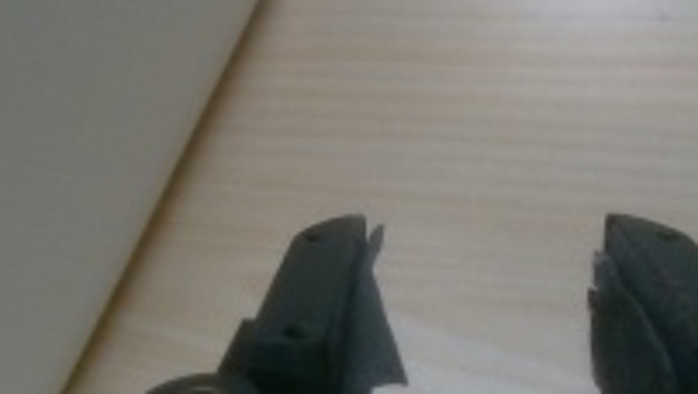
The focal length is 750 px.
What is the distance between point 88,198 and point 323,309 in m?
0.162

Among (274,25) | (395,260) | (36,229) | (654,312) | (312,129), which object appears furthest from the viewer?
(274,25)

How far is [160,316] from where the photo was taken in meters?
0.243

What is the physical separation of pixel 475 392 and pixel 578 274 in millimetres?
45

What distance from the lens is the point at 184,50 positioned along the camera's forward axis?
255 mm

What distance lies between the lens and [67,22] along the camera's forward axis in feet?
0.682

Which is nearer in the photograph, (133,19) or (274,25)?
(133,19)

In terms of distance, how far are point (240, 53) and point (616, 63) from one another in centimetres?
14.1

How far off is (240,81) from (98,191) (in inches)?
3.23

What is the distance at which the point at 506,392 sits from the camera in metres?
0.196

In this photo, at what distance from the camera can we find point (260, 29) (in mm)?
302

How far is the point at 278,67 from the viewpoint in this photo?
0.942 ft

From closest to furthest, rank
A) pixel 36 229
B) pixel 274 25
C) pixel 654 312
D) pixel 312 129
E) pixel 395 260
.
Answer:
pixel 654 312, pixel 36 229, pixel 395 260, pixel 312 129, pixel 274 25

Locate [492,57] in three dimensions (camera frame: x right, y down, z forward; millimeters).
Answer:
(51, -49, 260)

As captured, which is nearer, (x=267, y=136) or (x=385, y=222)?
(x=385, y=222)

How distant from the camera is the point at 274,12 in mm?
304

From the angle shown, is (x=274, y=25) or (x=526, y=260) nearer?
(x=526, y=260)

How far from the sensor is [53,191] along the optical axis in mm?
211

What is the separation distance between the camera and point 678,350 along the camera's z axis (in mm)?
72

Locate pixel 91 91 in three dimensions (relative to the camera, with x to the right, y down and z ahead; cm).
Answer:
(-7.1, -2.9, 21.9)

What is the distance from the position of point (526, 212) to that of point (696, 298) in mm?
151

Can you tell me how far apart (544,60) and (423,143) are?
51 mm

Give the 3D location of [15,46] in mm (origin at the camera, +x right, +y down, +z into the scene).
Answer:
(-81, -37, 194)
